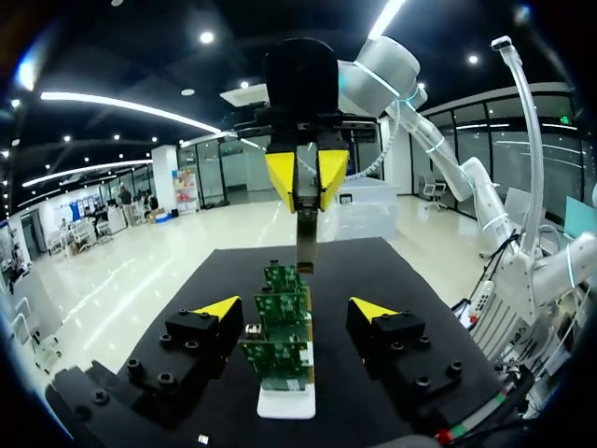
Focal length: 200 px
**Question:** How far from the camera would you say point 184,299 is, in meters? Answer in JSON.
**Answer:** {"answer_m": 0.439}

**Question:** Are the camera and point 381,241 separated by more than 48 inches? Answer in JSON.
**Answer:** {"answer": false}

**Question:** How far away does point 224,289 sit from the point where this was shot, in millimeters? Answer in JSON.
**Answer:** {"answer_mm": 489}

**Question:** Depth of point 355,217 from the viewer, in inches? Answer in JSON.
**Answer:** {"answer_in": 95.1}

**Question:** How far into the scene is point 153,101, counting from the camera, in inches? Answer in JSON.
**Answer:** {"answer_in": 88.9}

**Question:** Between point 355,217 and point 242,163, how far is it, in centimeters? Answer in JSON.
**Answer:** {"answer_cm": 428.5}

